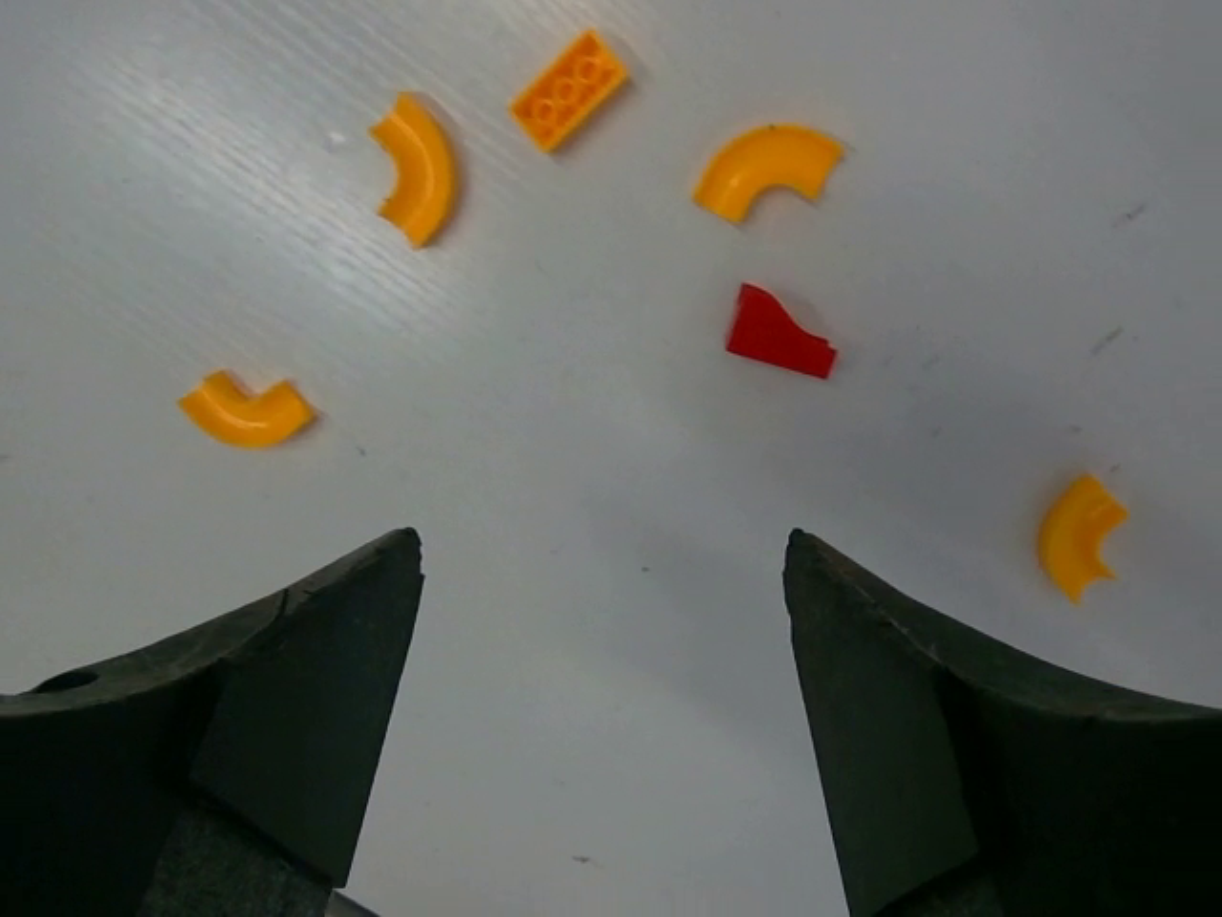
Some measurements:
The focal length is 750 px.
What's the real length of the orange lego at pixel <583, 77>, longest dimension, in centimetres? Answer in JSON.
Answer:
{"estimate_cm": 3.2}
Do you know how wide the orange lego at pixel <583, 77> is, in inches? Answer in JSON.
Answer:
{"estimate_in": 0.6}
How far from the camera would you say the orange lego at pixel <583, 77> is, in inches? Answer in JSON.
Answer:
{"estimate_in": 8.0}
